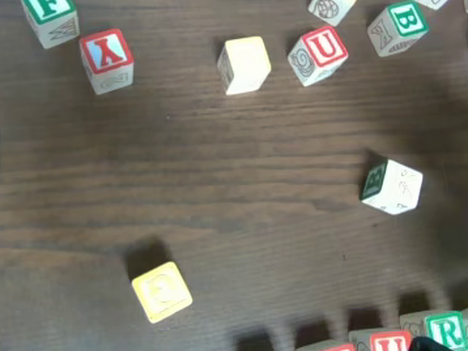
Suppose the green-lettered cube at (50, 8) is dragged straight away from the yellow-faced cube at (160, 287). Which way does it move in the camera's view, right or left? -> left
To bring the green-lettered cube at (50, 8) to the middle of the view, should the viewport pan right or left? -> left
